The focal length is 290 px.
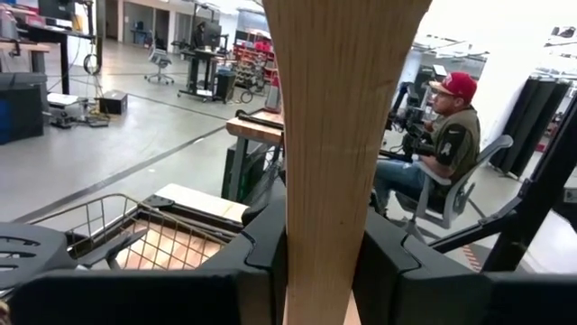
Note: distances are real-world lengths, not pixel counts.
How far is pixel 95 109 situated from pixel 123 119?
0.350 meters

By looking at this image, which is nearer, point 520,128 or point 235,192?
point 235,192

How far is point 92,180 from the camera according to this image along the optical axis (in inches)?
95.29

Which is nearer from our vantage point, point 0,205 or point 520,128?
point 0,205

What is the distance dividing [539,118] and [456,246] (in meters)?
4.871

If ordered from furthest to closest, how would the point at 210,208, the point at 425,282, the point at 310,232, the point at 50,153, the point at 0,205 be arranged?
1. the point at 50,153
2. the point at 0,205
3. the point at 210,208
4. the point at 310,232
5. the point at 425,282

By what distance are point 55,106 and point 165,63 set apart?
2.394 meters

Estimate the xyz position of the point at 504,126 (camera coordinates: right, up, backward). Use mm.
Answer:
(3182, 561, -4296)

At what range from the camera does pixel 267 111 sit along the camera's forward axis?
217.4 centimetres

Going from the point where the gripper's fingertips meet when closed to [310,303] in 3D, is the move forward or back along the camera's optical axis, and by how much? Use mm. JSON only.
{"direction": "back", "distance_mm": 20}

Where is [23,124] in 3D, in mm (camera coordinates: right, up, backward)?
(-2592, 393, -2805)

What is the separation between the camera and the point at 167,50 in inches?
214.53

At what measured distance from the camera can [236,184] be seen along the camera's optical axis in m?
1.924

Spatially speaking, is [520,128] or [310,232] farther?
[520,128]

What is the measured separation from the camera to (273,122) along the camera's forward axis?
1855 millimetres

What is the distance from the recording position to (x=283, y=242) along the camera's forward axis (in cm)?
7.9

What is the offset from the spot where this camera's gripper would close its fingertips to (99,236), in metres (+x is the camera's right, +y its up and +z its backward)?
(-0.371, -0.117, -0.437)

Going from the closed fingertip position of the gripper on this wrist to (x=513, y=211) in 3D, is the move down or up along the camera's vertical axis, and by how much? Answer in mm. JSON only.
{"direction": "down", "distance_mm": 63}

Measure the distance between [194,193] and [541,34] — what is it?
16.018 feet

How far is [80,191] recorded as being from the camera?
2.221 meters

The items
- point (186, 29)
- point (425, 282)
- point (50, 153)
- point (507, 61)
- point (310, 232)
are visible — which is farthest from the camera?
point (186, 29)

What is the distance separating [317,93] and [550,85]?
211.32 inches

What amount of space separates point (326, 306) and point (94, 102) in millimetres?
4651

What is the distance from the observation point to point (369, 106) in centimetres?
6.2

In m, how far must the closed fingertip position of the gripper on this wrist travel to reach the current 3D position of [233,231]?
0.601

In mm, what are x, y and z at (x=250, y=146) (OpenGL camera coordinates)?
(-266, 118, -1929)

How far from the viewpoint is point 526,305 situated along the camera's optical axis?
3.6 centimetres
